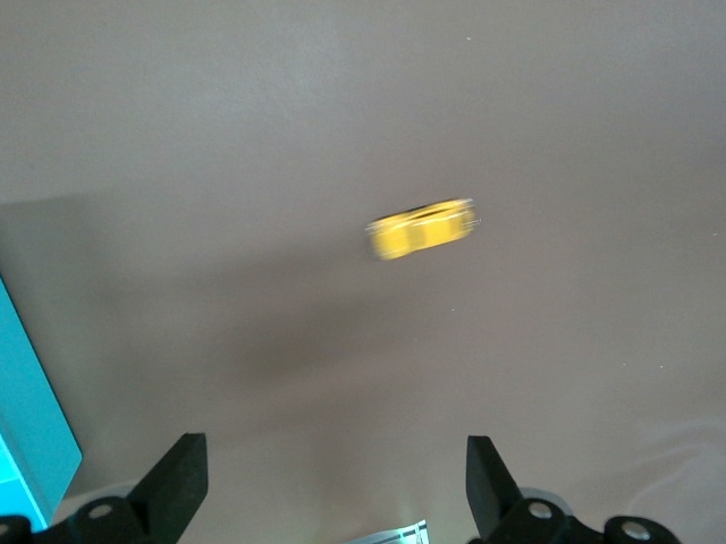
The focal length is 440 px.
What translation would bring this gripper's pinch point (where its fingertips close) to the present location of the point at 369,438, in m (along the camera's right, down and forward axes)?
(0.014, 0.149, 0.410)

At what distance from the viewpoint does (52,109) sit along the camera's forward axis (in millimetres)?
414

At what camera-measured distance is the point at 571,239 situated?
0.551m

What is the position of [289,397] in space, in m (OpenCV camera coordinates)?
(-0.094, 0.147, 0.538)

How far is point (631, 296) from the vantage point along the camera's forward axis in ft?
1.939

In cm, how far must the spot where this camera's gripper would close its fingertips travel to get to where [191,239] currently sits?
36.6

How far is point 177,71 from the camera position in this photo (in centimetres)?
42.5

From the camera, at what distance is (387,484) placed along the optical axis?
600mm

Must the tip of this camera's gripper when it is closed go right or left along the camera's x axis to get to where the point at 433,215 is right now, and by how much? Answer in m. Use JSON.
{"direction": "right", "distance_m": 0.088}

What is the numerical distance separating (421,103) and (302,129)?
13.2cm

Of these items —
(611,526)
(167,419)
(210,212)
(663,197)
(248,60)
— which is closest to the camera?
(611,526)

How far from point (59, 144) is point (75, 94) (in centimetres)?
5.0

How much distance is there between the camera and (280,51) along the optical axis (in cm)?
43.7

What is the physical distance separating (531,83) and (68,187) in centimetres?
50.2

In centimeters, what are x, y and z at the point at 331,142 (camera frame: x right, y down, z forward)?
(-3.7, -14.4, 46.8)

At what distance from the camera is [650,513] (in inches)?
28.01

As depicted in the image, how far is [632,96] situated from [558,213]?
15.8cm

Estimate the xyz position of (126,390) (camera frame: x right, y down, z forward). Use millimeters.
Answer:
(-274, 130, 498)

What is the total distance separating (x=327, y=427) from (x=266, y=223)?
0.269 m

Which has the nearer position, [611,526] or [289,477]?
[611,526]

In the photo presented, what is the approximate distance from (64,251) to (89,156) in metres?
0.101

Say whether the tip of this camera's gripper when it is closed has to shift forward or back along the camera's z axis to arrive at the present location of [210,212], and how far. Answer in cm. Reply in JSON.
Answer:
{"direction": "forward", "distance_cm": 30.0}

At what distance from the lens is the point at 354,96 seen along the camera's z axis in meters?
0.460

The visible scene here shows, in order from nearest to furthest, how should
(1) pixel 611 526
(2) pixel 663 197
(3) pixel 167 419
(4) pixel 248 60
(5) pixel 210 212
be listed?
(1) pixel 611 526 → (4) pixel 248 60 → (5) pixel 210 212 → (3) pixel 167 419 → (2) pixel 663 197

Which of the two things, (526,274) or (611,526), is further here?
(526,274)

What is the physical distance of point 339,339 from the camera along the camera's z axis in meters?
0.530

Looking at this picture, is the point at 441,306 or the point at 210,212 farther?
the point at 441,306
